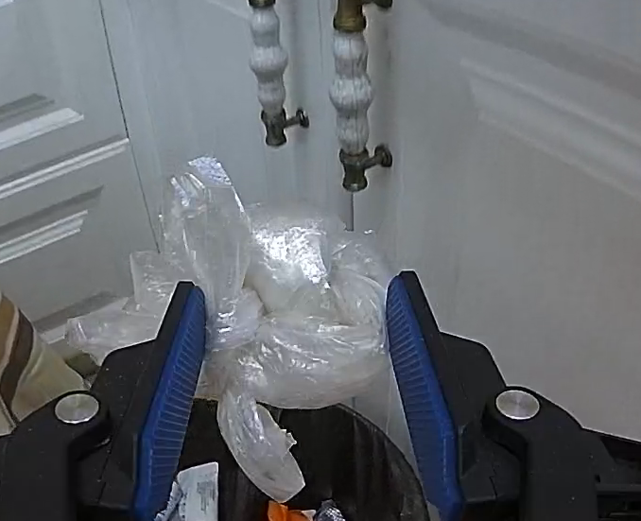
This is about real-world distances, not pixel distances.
Q: The spot at pixel 95,471 and the spot at pixel 402,25: distance?
A: 0.256 m.
Q: I need the depth offset of the spot at pixel 402,25 relative to the spot at pixel 512,29, please.
A: 0.053 m.
Q: In terms of distance to the camera, which is greater: the spot at pixel 95,471 or the spot at pixel 377,224?
A: The spot at pixel 377,224.
Q: whether the spot at pixel 584,134 is farther from the viewer than the spot at pixel 156,86
A: No.
Q: Give me the range from the camera to the spot at pixel 565,192.
A: 0.236 m.
